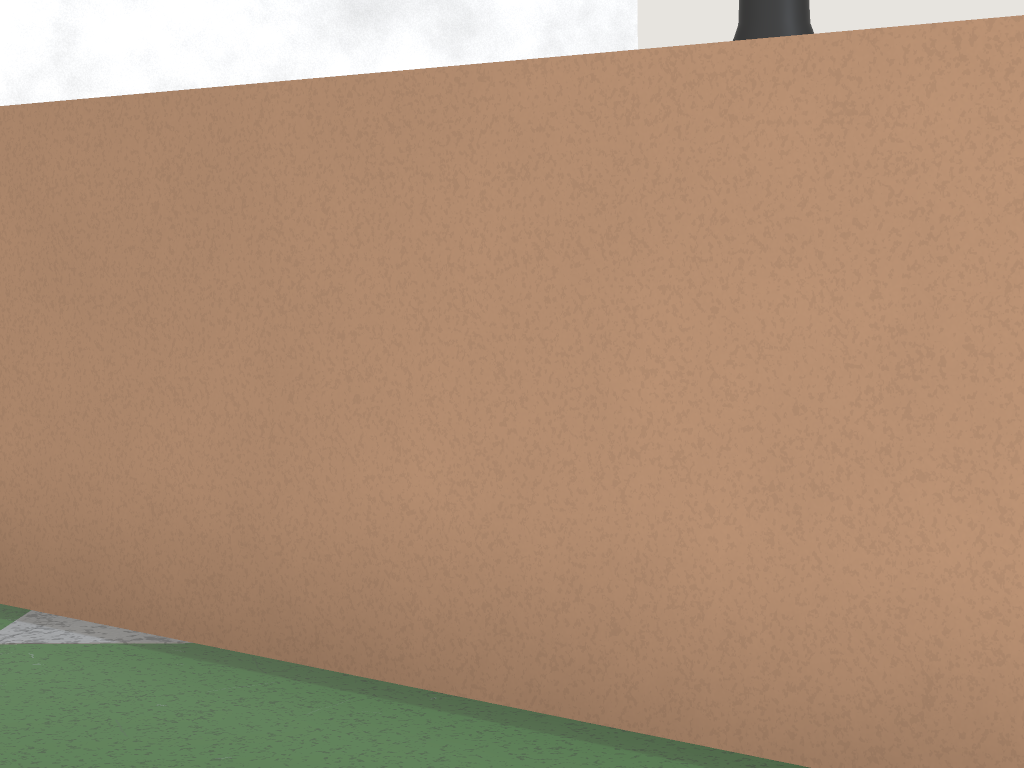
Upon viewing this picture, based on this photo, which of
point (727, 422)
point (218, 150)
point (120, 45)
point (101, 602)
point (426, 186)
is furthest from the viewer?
point (120, 45)

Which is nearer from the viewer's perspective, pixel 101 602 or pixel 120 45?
pixel 101 602

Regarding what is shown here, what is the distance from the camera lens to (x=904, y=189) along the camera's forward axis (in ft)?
1.179

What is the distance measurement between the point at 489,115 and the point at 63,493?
16.8cm

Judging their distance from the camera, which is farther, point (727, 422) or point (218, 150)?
point (218, 150)

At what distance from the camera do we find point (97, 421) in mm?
525

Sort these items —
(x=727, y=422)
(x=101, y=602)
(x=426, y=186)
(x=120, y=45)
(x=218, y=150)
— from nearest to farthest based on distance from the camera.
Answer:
(x=727, y=422), (x=426, y=186), (x=218, y=150), (x=101, y=602), (x=120, y=45)

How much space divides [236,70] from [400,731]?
852 mm

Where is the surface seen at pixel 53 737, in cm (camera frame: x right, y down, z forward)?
(-8.2, 6.3, 41.2)

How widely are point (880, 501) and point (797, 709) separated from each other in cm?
4.0

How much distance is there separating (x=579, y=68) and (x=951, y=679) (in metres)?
0.127

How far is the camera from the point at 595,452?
1.349 feet

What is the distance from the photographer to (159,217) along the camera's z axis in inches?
19.79

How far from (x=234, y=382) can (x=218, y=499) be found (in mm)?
26

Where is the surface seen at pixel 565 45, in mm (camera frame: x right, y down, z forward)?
(30, -192, 1305)

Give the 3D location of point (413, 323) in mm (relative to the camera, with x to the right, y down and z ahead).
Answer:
(-19, -12, 445)

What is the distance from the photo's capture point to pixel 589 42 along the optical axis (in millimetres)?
1312

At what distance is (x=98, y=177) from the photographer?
519 mm

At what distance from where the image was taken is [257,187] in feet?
1.565

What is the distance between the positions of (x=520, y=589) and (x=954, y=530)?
99mm

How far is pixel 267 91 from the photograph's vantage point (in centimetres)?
47.3

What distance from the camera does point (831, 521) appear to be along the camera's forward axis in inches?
14.71

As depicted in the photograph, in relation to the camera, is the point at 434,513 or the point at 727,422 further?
the point at 434,513
